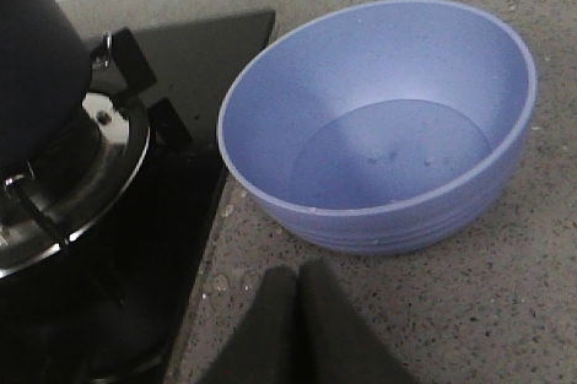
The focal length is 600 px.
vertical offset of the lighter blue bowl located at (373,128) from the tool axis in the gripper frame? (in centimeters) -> Move 4.1 cm down.
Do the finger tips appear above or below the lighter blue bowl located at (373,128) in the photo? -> The finger tips appear below the lighter blue bowl located at (373,128) in the photo.
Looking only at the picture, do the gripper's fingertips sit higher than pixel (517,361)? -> Yes.
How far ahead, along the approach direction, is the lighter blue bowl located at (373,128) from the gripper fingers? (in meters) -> Still 0.227 m.
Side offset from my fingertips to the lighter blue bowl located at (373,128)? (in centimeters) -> 4.5 cm right, more or less.
